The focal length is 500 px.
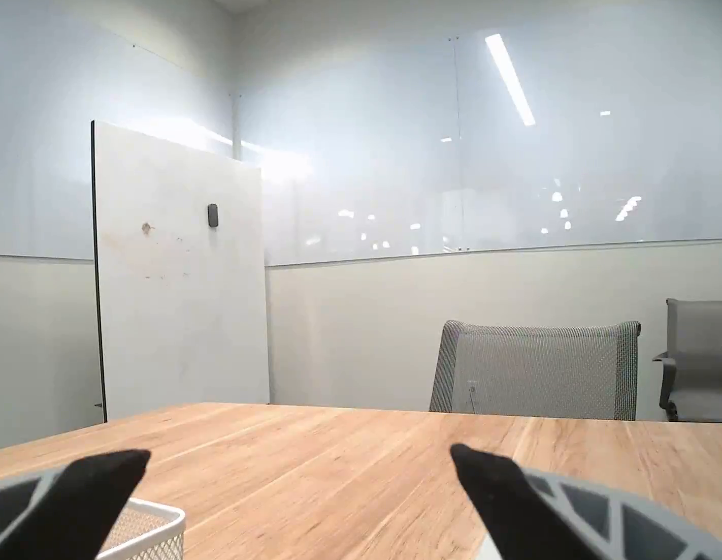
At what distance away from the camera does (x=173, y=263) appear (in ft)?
7.776

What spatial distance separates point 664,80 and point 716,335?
122.6cm

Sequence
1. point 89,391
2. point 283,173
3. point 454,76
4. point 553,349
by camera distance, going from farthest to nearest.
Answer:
point 283,173, point 454,76, point 89,391, point 553,349

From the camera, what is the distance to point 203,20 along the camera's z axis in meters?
3.103

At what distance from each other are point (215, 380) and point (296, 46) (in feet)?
7.224

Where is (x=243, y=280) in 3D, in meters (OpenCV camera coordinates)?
(-0.677, -0.012, 2.856)

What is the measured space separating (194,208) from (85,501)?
8.564 feet

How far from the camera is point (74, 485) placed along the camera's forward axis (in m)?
0.075

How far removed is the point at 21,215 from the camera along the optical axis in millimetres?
1919

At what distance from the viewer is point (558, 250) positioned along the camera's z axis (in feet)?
8.350

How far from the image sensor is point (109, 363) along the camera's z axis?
6.533 ft

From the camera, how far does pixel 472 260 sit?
272.3 cm

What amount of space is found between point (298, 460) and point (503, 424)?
403mm

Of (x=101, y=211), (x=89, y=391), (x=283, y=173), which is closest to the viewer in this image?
(x=101, y=211)

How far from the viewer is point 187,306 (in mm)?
2440

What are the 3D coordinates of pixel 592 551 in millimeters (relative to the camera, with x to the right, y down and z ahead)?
(34, 39, 67)

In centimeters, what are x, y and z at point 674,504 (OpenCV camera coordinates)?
(34.1, 23.4, 49.6)

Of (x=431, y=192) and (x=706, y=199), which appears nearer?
(x=706, y=199)

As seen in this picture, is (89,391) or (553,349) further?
(89,391)

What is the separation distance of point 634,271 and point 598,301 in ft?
0.709

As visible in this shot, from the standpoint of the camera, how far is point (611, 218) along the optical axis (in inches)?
96.36

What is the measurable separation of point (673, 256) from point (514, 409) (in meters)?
1.706
